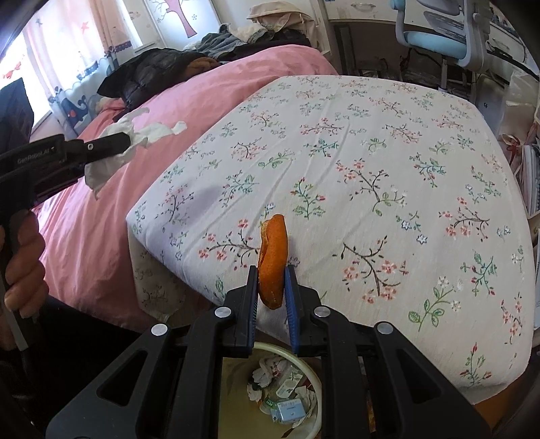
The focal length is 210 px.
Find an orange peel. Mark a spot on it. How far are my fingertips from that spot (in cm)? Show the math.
Where the fingertips would meet: at (271, 276), depth: about 12.9 cm
Orange peel: at (273, 259), depth: about 12.2 cm
Ahead = object depth - fingertip depth = 12.2 - 12.9 = -0.7 cm
Right of the fingertips: about 0.1 cm
Down from the fingertips: about -1.3 cm
Straight-line distance = sqrt(ahead^2 + right^2 + down^2) = sqrt((-0.7)^2 + 0.1^2 + (-1.3)^2) = 1.5 cm
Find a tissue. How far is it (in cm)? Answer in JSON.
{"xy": [148, 133], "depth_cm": 15.5}
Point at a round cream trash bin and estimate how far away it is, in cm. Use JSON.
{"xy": [286, 392], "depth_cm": 33.4}
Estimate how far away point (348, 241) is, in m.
0.151
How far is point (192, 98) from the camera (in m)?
0.390
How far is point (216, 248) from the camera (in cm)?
17.8
